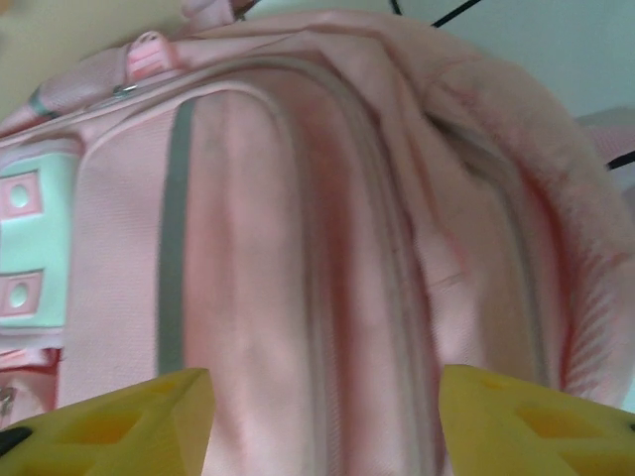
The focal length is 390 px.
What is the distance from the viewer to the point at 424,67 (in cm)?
14.6

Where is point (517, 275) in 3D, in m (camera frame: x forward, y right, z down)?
(0.116, 0.060, 0.010)

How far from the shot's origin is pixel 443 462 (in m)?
0.119

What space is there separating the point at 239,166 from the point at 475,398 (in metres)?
0.117

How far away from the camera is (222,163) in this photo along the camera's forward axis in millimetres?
158

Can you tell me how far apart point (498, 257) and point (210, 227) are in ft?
0.338

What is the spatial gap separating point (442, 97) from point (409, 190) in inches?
1.39

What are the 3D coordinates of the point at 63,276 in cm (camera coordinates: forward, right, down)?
(21.5, -14.0, 1.9)

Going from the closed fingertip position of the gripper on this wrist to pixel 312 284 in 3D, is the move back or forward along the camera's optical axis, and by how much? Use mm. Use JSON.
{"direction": "forward", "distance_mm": 41}

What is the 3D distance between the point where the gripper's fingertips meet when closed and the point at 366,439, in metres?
0.044

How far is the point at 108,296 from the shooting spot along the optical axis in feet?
0.626

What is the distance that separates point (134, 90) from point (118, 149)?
4.6 centimetres

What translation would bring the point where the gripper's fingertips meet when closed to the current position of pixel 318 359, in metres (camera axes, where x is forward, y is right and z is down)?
(0.034, -0.001, 0.004)

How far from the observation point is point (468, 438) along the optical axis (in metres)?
0.076

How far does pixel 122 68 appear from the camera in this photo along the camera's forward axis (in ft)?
0.834

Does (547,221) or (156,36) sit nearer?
(547,221)

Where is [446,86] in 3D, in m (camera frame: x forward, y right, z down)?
(0.138, 0.046, -0.055)

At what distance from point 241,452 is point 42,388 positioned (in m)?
0.136

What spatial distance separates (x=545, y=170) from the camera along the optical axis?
11.9cm

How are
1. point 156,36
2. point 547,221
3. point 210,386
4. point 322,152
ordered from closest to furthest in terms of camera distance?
point 210,386 < point 547,221 < point 322,152 < point 156,36

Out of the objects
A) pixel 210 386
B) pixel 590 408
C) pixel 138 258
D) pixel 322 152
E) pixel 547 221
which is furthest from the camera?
pixel 138 258

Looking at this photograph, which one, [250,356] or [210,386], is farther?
[250,356]

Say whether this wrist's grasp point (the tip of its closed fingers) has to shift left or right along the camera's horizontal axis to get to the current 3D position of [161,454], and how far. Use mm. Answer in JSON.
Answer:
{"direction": "left", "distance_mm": 29}

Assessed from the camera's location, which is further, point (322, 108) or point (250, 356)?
point (322, 108)

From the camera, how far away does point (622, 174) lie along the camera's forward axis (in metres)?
0.151

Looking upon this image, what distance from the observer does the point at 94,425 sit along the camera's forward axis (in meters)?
0.070

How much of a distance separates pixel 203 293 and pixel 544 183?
0.403 feet
